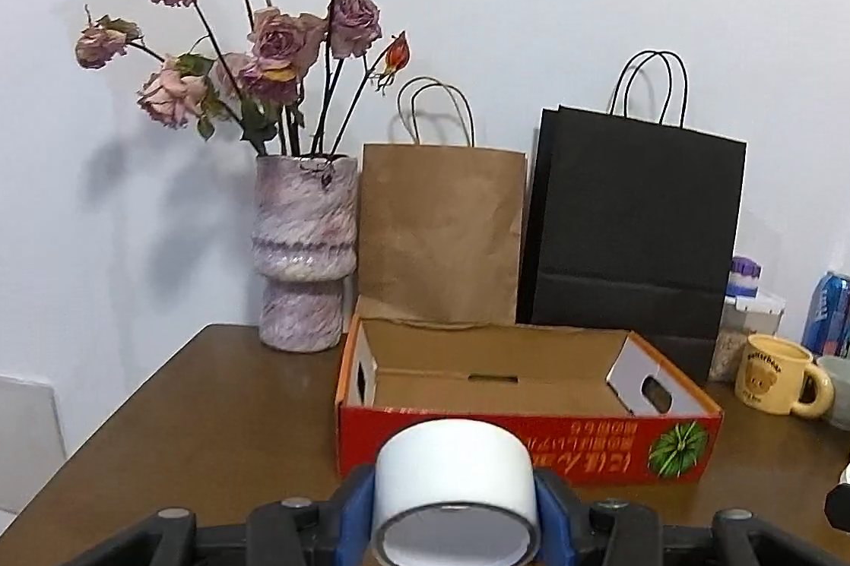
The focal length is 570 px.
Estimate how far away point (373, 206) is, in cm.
70.0
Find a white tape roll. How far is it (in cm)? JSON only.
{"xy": [441, 504], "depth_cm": 12.3}
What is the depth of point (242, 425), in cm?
50.2
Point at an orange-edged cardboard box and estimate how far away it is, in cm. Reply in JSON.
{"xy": [546, 395], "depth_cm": 64.0}
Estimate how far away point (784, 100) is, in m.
0.699
